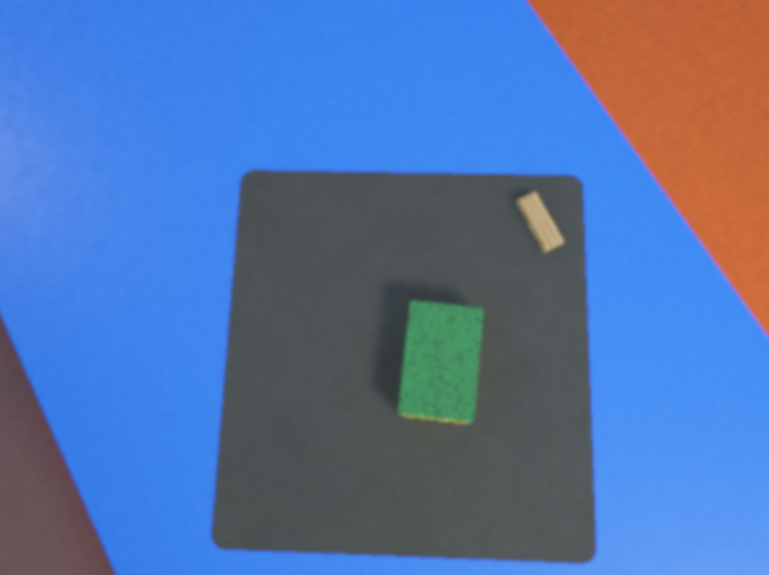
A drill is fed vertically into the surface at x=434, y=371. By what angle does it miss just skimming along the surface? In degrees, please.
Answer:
approx. 90°
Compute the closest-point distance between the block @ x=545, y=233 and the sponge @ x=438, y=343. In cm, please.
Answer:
approx. 9.0 centimetres
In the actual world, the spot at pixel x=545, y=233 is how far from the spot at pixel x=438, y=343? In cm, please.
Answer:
approx. 15.4 centimetres
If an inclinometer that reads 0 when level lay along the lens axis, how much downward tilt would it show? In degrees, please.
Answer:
approx. 77°
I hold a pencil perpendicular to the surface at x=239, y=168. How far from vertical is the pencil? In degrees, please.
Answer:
approx. 1°
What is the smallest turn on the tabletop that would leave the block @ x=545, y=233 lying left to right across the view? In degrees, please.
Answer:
approx. 65°
